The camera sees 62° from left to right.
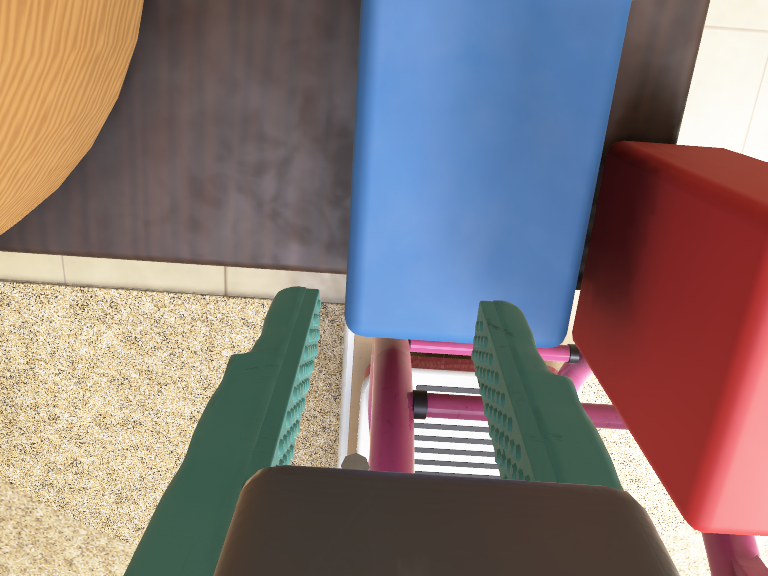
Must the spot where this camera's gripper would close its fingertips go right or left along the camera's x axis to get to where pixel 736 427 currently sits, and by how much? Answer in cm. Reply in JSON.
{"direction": "right", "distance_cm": 15.4}

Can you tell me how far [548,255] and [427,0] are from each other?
15.4 centimetres

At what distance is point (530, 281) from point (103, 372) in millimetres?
1372

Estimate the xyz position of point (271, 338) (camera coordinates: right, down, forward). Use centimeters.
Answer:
(-2.4, 1.1, 13.6)

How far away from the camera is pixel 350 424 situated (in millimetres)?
1341

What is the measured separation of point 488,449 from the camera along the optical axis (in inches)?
50.00

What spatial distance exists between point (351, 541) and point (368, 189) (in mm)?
323

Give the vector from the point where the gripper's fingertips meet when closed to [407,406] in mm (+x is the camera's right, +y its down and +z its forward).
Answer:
(22, 122, 537)

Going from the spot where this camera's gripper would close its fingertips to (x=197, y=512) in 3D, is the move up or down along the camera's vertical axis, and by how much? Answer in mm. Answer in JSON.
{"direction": "down", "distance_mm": 21}

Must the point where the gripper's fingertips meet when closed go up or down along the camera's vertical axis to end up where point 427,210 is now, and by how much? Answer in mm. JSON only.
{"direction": "up", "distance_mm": 53}

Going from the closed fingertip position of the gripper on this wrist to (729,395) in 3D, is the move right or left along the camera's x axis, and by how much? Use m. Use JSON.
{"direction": "right", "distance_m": 0.150}

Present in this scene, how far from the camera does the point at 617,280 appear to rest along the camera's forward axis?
415mm

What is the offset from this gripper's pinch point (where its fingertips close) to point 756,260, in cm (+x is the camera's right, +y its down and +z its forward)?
(15.2, -2.1, 9.8)

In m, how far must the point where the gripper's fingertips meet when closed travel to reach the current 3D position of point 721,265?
0.197

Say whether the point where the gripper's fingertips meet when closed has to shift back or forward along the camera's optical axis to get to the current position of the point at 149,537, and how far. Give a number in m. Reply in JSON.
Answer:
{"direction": "back", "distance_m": 0.085}

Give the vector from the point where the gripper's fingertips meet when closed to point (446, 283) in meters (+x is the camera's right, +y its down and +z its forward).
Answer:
(0.033, -0.012, 0.208)

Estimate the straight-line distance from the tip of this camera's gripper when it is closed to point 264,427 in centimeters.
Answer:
6.7

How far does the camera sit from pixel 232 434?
0.340 ft

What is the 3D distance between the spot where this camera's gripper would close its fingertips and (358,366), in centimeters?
113.7

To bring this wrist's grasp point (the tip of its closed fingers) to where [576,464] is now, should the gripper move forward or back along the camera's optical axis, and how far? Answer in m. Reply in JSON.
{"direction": "back", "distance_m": 0.065}
